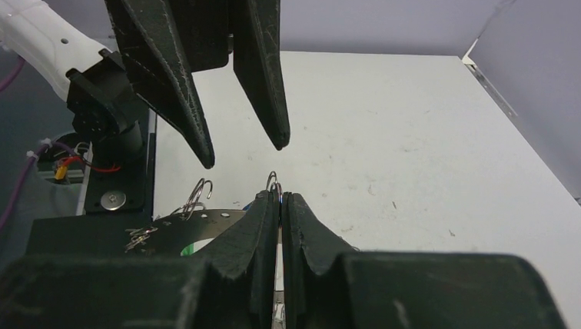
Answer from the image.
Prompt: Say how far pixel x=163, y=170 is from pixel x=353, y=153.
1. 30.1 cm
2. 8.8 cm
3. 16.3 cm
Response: 1.

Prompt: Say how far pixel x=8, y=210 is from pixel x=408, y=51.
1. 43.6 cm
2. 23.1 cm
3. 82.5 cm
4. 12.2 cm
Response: 3.

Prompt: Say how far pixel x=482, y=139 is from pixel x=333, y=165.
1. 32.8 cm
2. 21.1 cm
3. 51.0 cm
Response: 1.

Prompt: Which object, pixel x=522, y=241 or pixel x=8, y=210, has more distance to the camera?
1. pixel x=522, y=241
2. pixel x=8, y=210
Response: 1.

